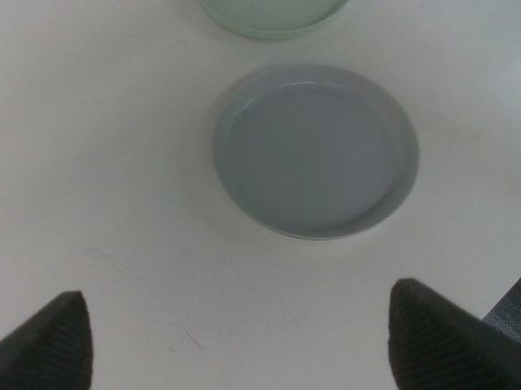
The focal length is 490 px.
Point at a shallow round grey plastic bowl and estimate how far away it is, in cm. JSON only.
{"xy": [316, 146], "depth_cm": 45.2}
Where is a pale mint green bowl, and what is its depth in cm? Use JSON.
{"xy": [263, 20], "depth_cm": 53.5}
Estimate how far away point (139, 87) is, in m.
0.503
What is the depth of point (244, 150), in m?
0.454
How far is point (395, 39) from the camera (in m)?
0.512
